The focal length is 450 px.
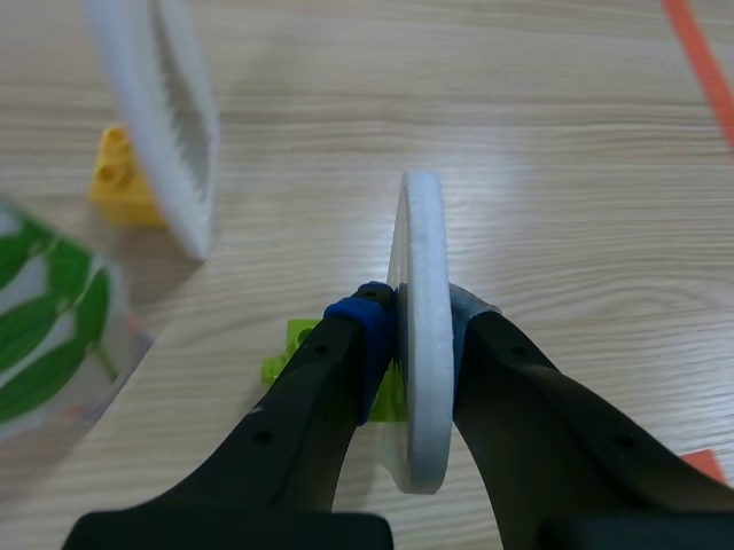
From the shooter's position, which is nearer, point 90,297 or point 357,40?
point 90,297

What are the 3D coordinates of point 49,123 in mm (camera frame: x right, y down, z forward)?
(-133, -67, 184)

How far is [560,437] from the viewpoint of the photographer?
3.41 inches

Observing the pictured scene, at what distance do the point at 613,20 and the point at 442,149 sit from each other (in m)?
0.155

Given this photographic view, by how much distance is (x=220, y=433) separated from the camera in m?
0.154

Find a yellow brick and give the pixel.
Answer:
(120,178)

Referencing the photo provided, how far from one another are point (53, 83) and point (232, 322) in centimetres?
13.4

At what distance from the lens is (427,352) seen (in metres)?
0.099

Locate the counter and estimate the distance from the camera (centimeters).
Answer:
(551, 149), 22.3 centimeters

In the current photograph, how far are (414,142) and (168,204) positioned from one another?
12.2 centimetres

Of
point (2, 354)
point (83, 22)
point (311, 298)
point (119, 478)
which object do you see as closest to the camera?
point (2, 354)

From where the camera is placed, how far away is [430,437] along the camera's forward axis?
0.099 m

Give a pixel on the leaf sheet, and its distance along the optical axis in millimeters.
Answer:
(46, 321), 98 millimeters

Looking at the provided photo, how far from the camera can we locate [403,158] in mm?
206

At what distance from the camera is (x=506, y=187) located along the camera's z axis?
0.211m

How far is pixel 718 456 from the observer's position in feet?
0.593

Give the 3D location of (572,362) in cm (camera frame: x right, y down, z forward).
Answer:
(8.3, 3.2, 18.5)

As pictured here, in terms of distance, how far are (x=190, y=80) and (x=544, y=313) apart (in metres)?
0.157

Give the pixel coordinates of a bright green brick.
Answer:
[287, 355]

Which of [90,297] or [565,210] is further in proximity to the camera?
[565,210]

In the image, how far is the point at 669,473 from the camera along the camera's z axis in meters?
0.072
